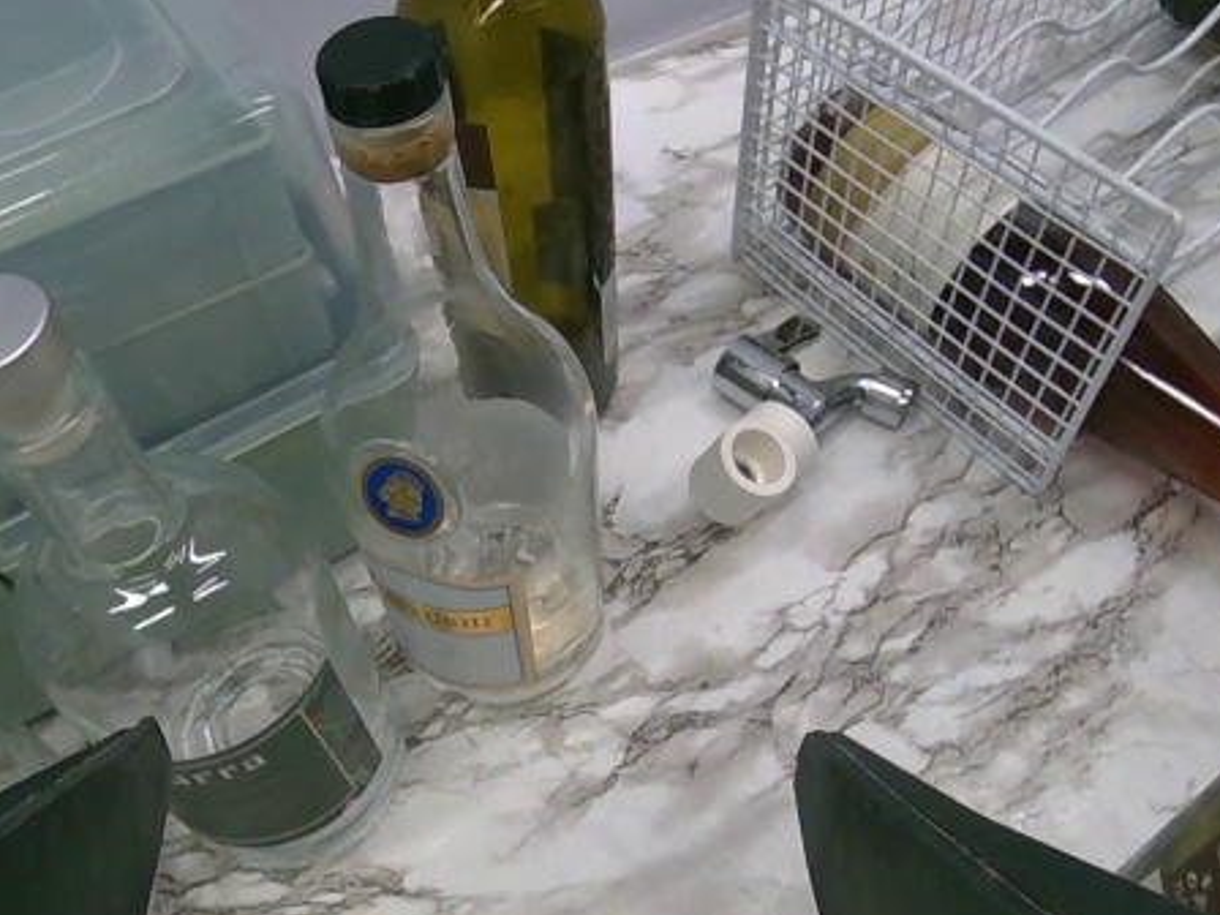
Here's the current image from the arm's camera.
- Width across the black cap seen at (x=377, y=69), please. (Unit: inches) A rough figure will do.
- about 1 inch
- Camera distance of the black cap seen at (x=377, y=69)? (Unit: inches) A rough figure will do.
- about 9 inches
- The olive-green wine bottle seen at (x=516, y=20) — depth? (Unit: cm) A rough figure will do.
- about 34 centimeters
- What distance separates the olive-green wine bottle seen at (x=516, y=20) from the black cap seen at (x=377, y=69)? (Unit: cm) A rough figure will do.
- about 13 centimeters
